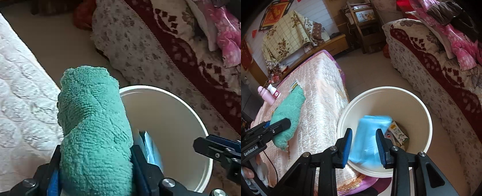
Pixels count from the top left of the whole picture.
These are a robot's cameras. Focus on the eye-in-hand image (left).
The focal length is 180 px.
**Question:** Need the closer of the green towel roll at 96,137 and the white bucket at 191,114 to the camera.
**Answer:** green towel roll

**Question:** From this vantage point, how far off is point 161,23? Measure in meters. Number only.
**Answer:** 0.588

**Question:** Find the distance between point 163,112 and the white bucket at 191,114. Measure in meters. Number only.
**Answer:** 0.071

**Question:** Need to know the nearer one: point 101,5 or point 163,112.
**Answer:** point 163,112

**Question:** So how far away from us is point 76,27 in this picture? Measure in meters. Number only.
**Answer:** 1.155

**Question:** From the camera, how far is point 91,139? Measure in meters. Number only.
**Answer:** 0.091

